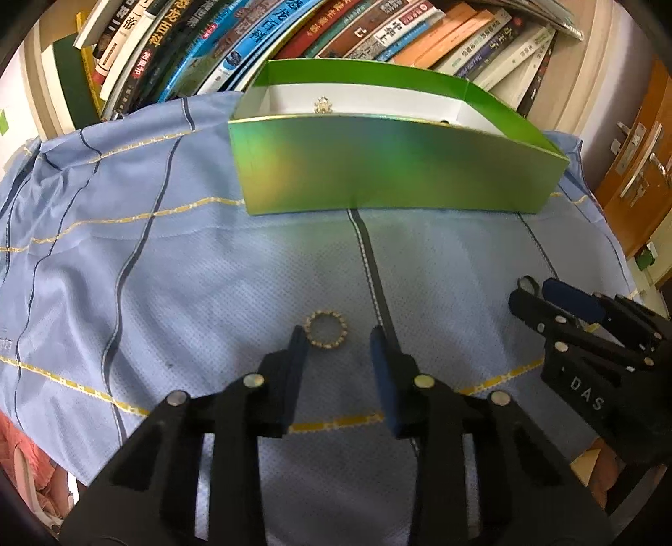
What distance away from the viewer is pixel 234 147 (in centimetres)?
12.5

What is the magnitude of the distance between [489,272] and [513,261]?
3.2 cm

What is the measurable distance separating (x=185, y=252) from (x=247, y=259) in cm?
4.7

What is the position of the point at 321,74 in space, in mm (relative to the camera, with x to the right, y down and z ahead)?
(-17, -231, 247)

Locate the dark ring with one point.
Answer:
[528, 284]

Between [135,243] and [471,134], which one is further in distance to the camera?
[135,243]

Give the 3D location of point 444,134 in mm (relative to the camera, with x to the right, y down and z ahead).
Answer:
(66, -80, 132)

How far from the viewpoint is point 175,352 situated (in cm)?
11.3

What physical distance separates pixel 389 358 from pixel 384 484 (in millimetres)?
67

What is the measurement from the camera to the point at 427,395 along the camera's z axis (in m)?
0.069

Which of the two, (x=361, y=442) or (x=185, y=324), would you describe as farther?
(x=185, y=324)

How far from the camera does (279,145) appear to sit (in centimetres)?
13.0

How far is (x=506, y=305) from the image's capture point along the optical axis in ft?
0.479

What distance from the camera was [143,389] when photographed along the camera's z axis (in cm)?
9.7

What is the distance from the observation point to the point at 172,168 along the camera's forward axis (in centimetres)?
20.5

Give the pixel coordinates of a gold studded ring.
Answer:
(326, 330)

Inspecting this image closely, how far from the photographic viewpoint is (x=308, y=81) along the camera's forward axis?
0.253 m

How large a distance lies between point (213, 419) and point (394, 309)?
0.108 meters

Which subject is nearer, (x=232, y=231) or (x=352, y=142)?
(x=352, y=142)
